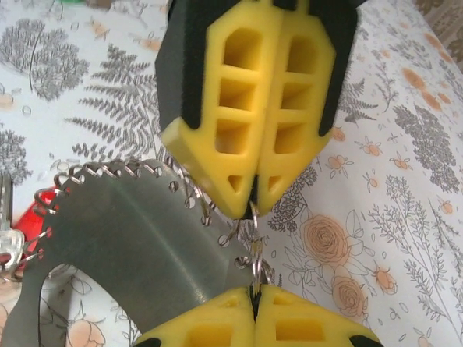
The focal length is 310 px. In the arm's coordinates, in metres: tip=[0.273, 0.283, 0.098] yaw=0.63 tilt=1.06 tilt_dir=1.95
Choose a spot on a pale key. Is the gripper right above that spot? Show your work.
Pale key: at (6, 234)
Where the gripper would land: (188, 336)
Offset right in the image: about -0.096 m
Offset up in the image: about 0.042 m
Image right, in the arm's axes = (cos(yaw), sin(yaw)) = (cos(0.63), sin(0.63)) = (0.808, 0.589)
Image up, in the arm's axes = (-sin(yaw), cos(yaw)) = (-0.589, 0.808)
Move = offset right * image right + offset up * image up = -0.096 * (0.808, 0.589) + 0.042 * (-0.589, 0.808) = (-0.102, -0.023) m
New position = tip + move = (0.273, 0.283) + (-0.102, -0.023) = (0.171, 0.260) m
Length of the move = sqrt((-0.102)^2 + (-0.023)^2) = 0.105 m
Lined up (within 0.02 m)? 0.105 >= 0.02, so no
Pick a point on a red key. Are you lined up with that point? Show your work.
Red key: at (32, 223)
Where the gripper would land: (188, 336)
Offset right in the image: about -0.086 m
Offset up in the image: about 0.048 m
Image right, in the arm's axes = (cos(yaw), sin(yaw)) = (cos(0.63), sin(0.63)) = (0.808, 0.589)
Image up, in the arm's axes = (-sin(yaw), cos(yaw)) = (-0.589, 0.808)
Move = offset right * image right + offset up * image up = -0.086 * (0.808, 0.589) + 0.048 * (-0.589, 0.808) = (-0.098, -0.012) m
New position = tip + move = (0.273, 0.283) + (-0.098, -0.012) = (0.175, 0.271) m
Length of the move = sqrt((-0.098)^2 + (-0.012)^2) = 0.099 m
Lined up (within 0.02 m)? 0.099 >= 0.02, so no
